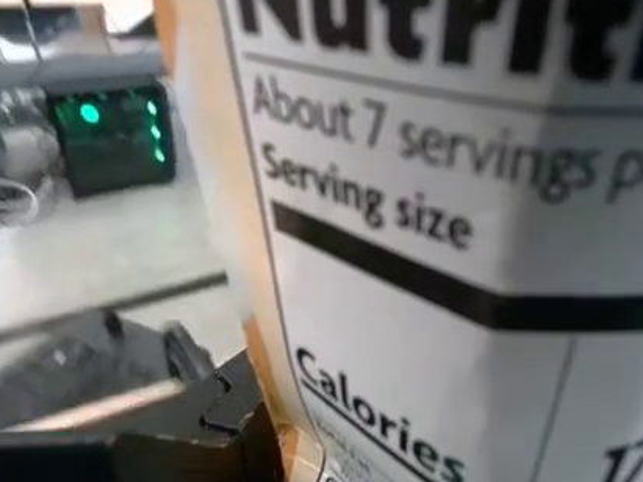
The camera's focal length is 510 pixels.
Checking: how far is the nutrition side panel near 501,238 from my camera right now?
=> Approximately 4.0cm
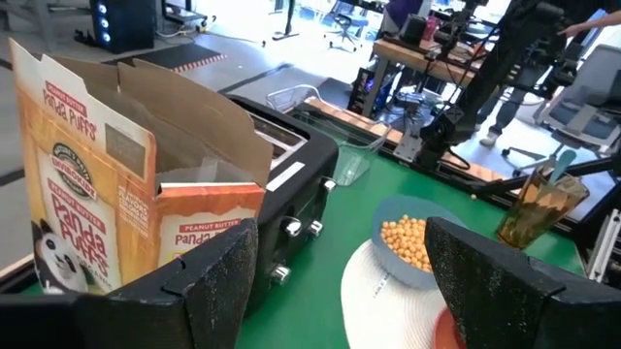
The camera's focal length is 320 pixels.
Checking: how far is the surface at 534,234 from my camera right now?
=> Approximately 60.7cm
